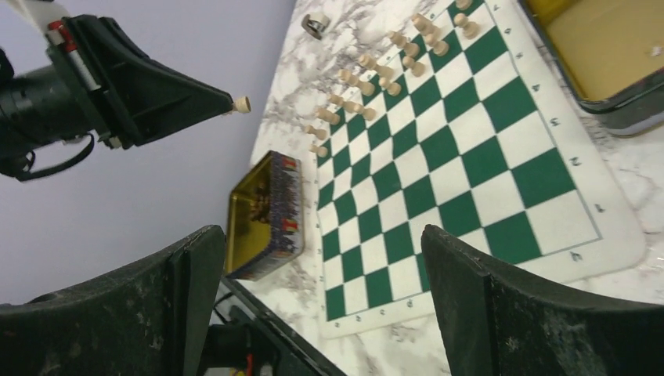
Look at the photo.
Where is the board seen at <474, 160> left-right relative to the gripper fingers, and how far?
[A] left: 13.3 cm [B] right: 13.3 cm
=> B
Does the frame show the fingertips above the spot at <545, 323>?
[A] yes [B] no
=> A
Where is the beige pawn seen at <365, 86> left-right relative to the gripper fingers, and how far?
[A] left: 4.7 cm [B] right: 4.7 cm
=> B
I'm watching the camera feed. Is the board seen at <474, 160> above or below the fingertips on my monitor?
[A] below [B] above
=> B
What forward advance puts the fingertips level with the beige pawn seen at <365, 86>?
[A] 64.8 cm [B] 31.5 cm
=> B
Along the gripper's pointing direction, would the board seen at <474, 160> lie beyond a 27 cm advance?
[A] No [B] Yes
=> A
